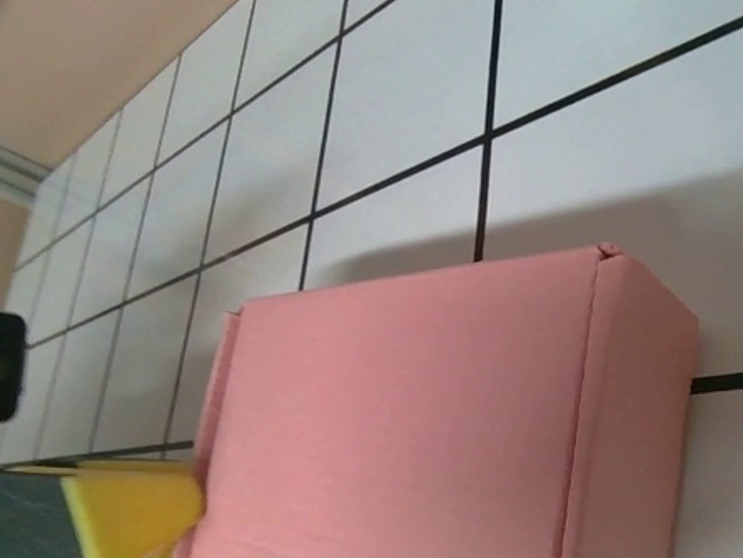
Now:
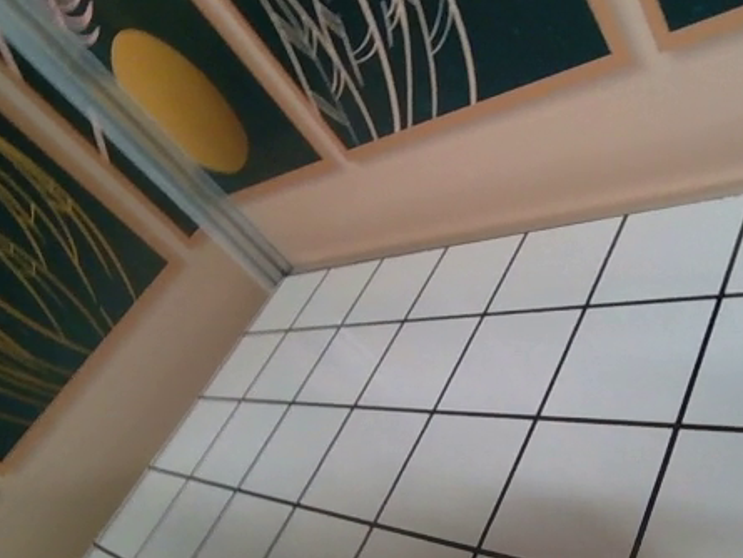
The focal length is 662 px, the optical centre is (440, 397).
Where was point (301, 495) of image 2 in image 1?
[91, 440]
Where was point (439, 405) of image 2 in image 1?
[206, 256]
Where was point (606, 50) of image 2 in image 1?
out of view
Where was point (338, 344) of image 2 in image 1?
[97, 236]
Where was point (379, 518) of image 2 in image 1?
[169, 435]
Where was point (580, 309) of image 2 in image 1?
[334, 45]
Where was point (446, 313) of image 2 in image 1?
[194, 135]
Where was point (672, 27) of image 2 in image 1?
out of view
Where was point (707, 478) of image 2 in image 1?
[544, 194]
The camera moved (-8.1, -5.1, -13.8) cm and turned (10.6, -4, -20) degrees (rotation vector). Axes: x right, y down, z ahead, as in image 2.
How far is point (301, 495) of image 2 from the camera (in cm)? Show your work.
Match in image 1: (91, 440)
Lens distortion: small
With the camera's turn undone = (91, 440) rotated by (-10.6, 4, 20) degrees = (129, 446)
Shift in x = 129 − 301 = -172 px
Pixels from centre = 129 − 440 = -311 px
Depth = (focal length × move right − pixels from centre × move ahead) / shift = (662 × (-8.1) − (-311) × (-13.8)) / (-172) = (-5362.2 − 4291.8) / (-172) = -9654 / (-172) = 56.1 cm
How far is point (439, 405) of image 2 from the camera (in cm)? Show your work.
Match in image 1: (206, 256)
Lens distortion: small
With the camera's turn undone = (206, 256) rotated by (-10.6, 4, 20) degrees = (301, 320)
Shift in x = 301 − 439 = -138 px
Pixels from centre = 301 − 440 = -139 px
Depth = (focal length × move right − pixels from centre × move ahead) / shift = (662 × (-8.1) − (-139) × (-13.8)) / (-138) = (-5362.2 − 1918.2) / (-138) = -7280.4 / (-138) = 52.8 cm
